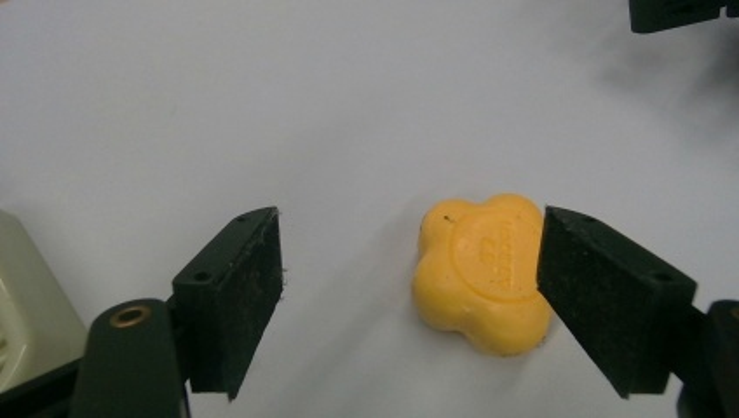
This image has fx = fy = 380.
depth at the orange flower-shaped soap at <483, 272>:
14.0 centimetres
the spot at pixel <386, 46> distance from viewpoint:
26.2 centimetres
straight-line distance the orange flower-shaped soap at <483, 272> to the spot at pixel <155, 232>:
15.7 centimetres
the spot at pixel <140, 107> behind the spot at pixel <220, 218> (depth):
4.0 centimetres
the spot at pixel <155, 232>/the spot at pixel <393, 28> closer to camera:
the spot at pixel <155, 232>
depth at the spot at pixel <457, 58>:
25.5 centimetres
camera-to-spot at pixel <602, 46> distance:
26.3 centimetres
